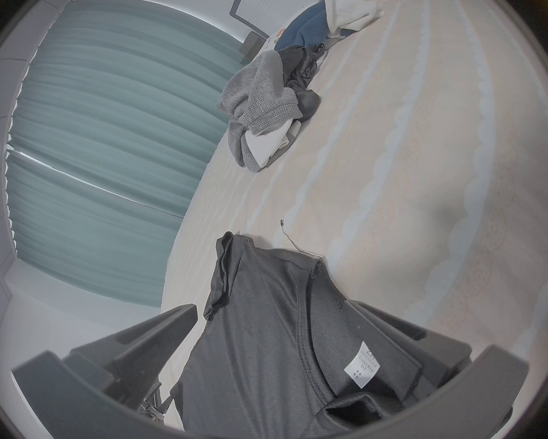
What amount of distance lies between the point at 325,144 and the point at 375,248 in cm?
14.0

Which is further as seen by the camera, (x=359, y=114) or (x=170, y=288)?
(x=170, y=288)

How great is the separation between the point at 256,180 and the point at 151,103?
1.416 metres

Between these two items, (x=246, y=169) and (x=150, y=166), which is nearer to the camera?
(x=246, y=169)

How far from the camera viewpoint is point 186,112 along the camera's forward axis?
41.73 inches

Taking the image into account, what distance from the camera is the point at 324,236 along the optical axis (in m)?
0.146

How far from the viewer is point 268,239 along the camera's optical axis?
0.683 ft

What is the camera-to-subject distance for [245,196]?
0.313m

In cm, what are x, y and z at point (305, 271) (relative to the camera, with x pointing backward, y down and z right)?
(-14.3, 4.8, 3.0)

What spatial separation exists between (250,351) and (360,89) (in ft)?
1.187

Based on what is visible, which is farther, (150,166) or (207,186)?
(150,166)

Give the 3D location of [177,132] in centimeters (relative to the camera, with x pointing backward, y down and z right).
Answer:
(-110.5, -72.9, -79.7)

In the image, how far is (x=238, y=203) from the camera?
332 mm

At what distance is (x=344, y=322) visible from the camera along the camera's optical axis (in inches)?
4.01

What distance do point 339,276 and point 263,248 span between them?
111mm

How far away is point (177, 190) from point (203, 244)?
1.170 m

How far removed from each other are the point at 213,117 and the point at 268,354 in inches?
60.12

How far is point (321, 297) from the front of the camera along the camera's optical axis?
123mm

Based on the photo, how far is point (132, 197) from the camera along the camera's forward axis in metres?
1.165

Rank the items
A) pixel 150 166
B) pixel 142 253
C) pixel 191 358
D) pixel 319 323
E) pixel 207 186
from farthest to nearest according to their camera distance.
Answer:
1. pixel 142 253
2. pixel 150 166
3. pixel 207 186
4. pixel 191 358
5. pixel 319 323

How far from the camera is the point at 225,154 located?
0.627 meters

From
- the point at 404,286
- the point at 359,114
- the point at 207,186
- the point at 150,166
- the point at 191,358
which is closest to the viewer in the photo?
the point at 404,286

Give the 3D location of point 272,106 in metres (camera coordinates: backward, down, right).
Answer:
(-0.200, -0.159, 0.000)
